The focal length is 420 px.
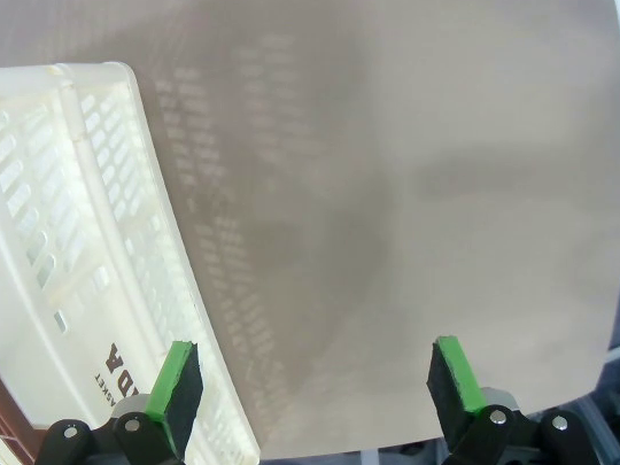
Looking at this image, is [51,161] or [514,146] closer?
[51,161]

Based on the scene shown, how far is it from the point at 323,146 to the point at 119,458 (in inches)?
8.85

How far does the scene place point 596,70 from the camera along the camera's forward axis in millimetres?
242

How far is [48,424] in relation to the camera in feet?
0.398

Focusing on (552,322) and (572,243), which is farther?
(552,322)

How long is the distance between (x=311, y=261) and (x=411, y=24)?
178 millimetres

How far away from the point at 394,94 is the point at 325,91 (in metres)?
0.045

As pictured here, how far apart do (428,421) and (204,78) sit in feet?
1.147

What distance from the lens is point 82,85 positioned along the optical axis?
7.38 inches

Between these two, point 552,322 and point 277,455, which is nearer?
point 552,322

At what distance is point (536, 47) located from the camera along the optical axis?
240 mm

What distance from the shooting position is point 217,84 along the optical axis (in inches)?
10.14

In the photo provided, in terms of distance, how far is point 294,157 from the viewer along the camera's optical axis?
10.80 inches

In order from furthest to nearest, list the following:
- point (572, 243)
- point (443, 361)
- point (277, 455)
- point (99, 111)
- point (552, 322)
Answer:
point (277, 455) > point (552, 322) > point (572, 243) > point (99, 111) > point (443, 361)

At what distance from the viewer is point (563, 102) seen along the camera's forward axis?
0.830 feet

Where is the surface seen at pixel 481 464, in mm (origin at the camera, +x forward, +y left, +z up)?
(73, -37, -49)

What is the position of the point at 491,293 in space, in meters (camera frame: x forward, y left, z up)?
(0.308, -0.145, -0.048)

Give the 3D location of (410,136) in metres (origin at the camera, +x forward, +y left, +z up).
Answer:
(0.267, -0.067, 0.064)

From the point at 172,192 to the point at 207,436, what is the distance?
0.179 m

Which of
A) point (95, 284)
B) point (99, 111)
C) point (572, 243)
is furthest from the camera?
point (572, 243)

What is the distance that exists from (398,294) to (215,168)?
6.43 inches

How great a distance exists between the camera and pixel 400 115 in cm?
26.3

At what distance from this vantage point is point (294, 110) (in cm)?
26.3
